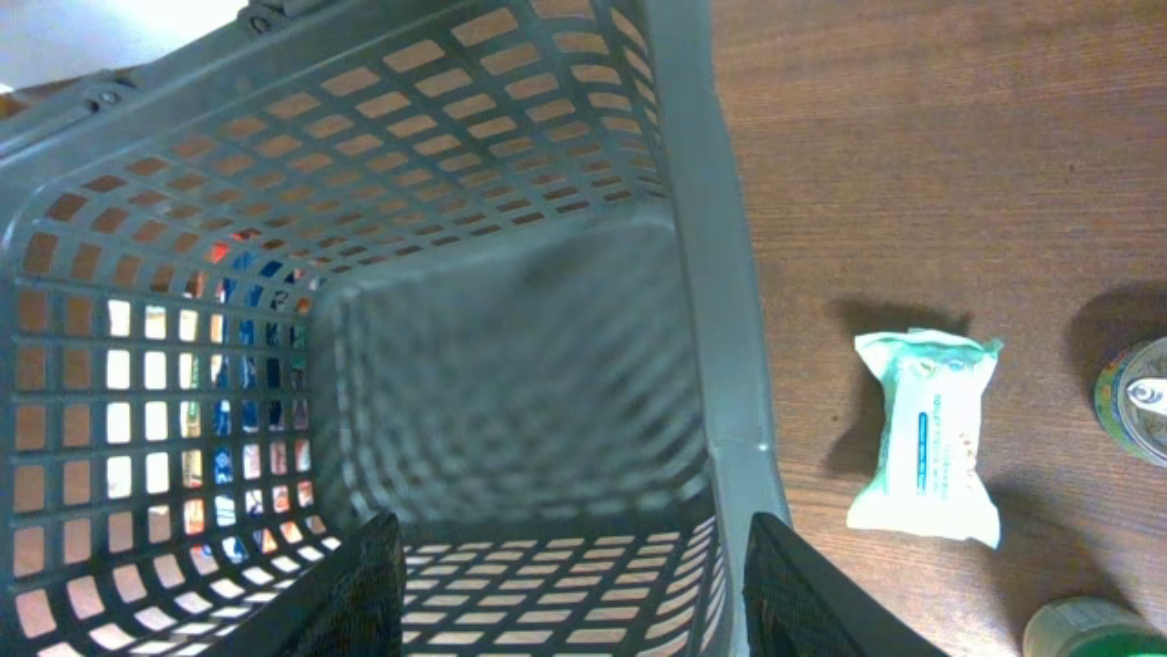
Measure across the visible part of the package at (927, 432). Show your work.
Real span ≈ 12.2 cm
Edges: (922, 535), (932, 331)
Apparent span = √((932 − 922)² + (535 − 331)²) = 204 px
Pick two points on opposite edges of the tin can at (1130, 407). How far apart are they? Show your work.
Real span ≈ 5.9 cm
Edges: (1130, 347), (1130, 453)
Apparent span = 453 − 347 = 106 px
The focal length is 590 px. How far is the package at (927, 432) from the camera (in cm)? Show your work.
Distance = focal length × real span ÷ apparent span = 590 × 12.2 ÷ 204 = 35.3 cm
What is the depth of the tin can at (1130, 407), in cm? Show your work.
Distance = focal length × real span ÷ apparent span = 590 × 5.9 ÷ 106 = 32.8 cm
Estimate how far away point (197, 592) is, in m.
0.38
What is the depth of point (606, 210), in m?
0.44
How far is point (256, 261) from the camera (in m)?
0.45
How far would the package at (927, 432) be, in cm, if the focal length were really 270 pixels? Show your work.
Distance = focal length × real span ÷ apparent span = 270 × 12.2 ÷ 204 = 16.1 cm
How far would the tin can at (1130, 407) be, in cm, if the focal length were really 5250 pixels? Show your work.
Distance = focal length × real span ÷ apparent span = 5250 × 5.9 ÷ 106 = 292.2 cm
